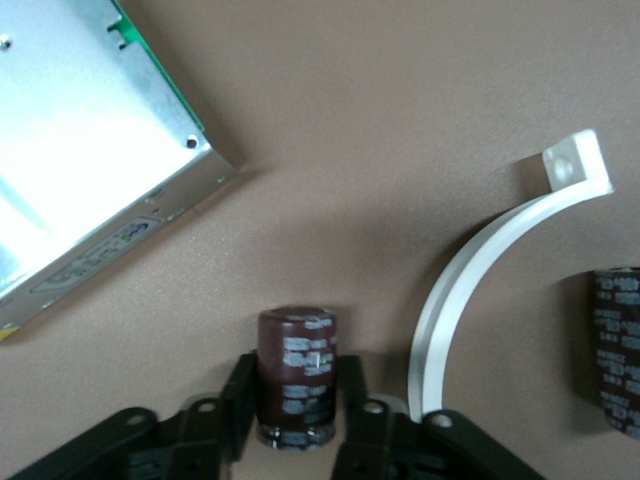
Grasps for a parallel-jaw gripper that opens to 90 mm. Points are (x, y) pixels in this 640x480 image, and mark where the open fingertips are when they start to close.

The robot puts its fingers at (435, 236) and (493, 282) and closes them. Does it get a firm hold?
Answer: Yes

